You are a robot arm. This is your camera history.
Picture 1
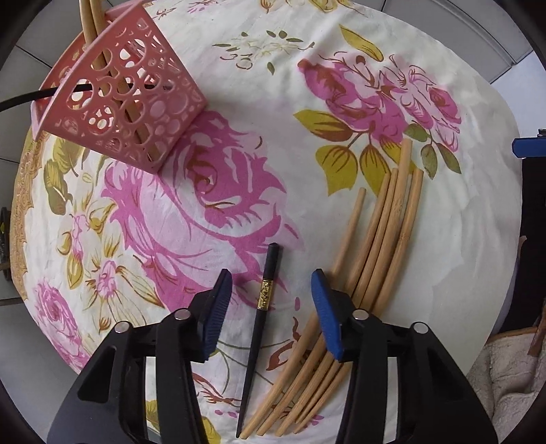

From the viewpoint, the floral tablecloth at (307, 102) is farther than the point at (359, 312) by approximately 46mm.
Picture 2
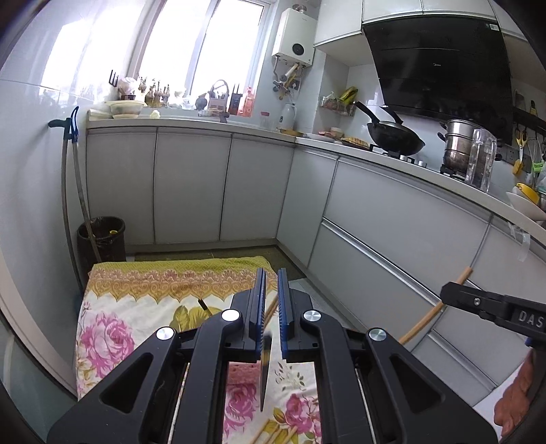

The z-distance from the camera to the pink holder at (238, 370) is 292mm.
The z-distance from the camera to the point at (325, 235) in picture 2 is 1031mm.
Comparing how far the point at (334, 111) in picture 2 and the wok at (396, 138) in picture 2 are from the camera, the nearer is the wok at (396, 138) in picture 2.
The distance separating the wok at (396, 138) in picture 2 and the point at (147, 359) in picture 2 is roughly 1094mm.
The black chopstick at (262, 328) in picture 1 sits 121mm from the camera.
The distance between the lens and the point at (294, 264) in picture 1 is 123mm.
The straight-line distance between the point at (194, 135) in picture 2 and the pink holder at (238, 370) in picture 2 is 1008mm.
